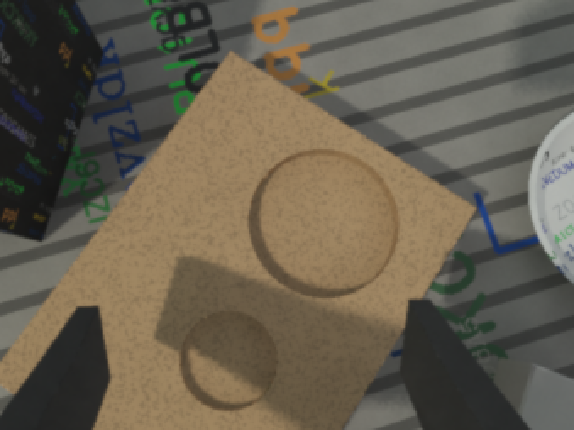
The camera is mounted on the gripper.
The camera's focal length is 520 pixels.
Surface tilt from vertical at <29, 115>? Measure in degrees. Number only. 0
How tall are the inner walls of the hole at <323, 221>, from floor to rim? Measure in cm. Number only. 0.6
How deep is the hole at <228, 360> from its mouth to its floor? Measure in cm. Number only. 0.4
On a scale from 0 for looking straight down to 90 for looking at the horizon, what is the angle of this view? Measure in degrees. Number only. 11
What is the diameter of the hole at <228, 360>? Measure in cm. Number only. 2.9
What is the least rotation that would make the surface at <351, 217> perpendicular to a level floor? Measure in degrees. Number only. 90
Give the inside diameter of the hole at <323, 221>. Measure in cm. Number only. 4.7
